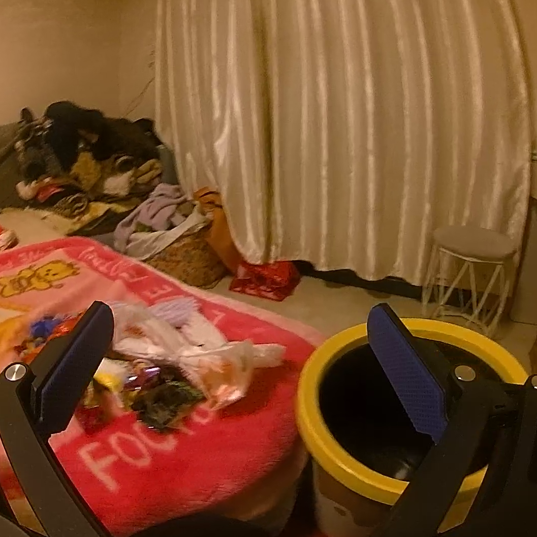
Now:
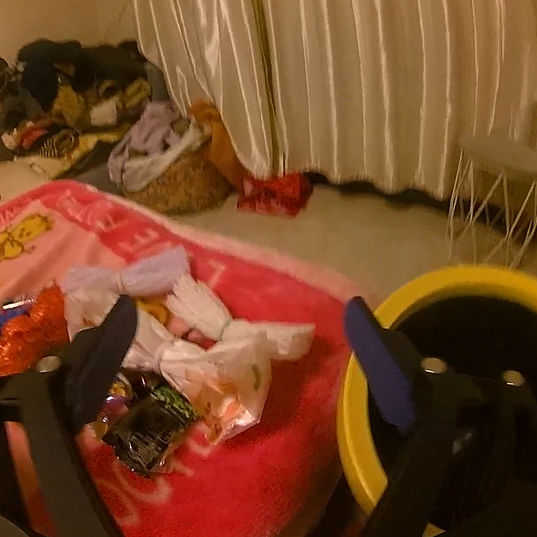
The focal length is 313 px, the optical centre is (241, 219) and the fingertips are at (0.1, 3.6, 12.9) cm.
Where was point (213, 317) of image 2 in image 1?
[215, 339]
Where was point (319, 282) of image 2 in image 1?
[290, 328]
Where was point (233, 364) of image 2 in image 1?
[230, 352]
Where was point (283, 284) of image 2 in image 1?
[264, 327]
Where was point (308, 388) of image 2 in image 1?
[278, 389]
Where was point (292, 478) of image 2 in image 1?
[265, 442]
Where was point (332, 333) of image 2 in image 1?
[297, 360]
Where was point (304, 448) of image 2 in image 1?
[273, 424]
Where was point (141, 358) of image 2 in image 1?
[167, 354]
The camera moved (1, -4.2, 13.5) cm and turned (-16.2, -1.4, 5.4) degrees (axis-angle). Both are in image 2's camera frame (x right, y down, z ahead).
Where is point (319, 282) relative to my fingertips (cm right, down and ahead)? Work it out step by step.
Same point in image 1: (290, 328)
Lens distortion: too large to triangulate
Depth by eye ≈ 31.6 cm
Right of the camera ≈ 8.2 cm
Down from the camera ≈ 6.6 cm
Offset = (right, down, depth) - fingertips = (8.2, 6.6, 31.6) - (0.1, 3.6, 12.9) = (8.1, 3.0, 18.7) cm
Between the fingers? no
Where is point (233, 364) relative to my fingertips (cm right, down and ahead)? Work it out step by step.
Same point in image 1: (230, 352)
Lens distortion: large, but it mostly cancels out here
With the camera's turn undone = (230, 352) rotated by (16.2, 1.4, -5.4) degrees = (246, 257)
Shift in y = 257 - 364 = -107 px
Pixels from centre = 257 - 219 = 38 px
Depth = (focal length · move down - pixels from centre · move ahead) / shift = (313 · (-4.2) - 38 · 13.5) / (-107) = (-1314.6 - 513) / (-107) = -1827.6 / (-107) = 17.1 cm
Right of the camera ≈ -0.5 cm
Down from the camera ≈ 8.6 cm
Offset = (right, down, depth) - fingertips = (-0.5, 8.6, 17.1) - (0.1, 3.6, 12.9) = (-0.6, 5.0, 4.2) cm
Between the fingers? no
